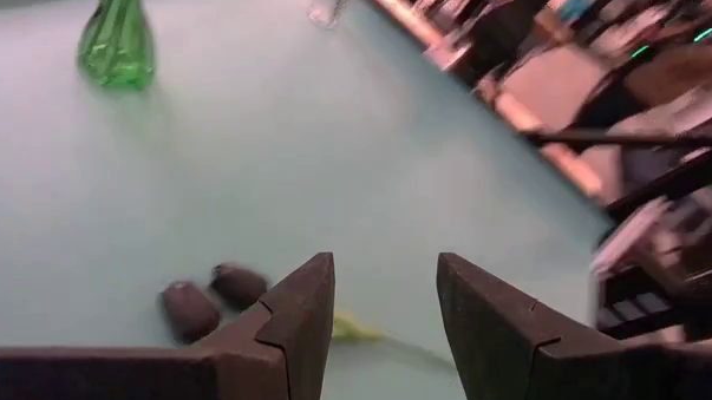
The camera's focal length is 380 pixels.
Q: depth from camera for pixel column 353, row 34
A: Roughly 63.2 cm from the viewpoint.
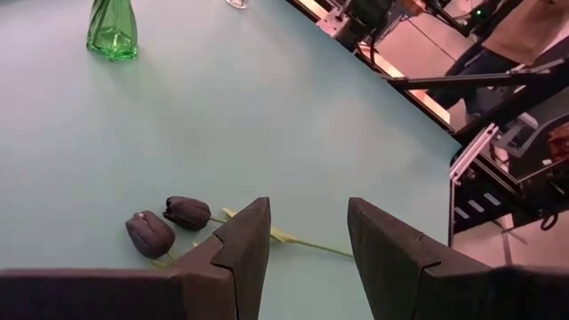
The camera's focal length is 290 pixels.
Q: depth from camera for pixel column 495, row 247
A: Roughly 219.1 cm from the viewpoint.
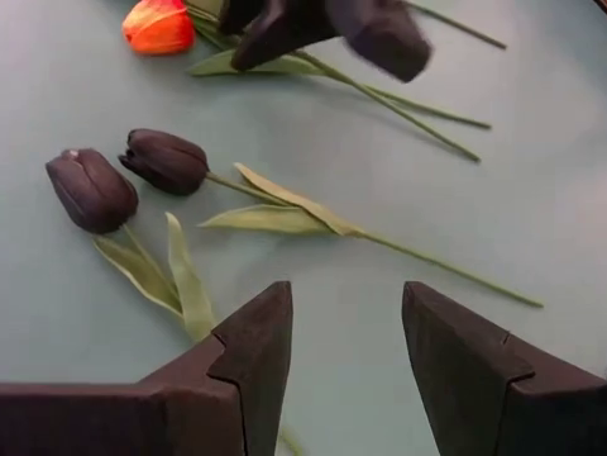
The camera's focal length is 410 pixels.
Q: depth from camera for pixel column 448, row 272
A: Roughly 30.7 cm from the viewpoint.
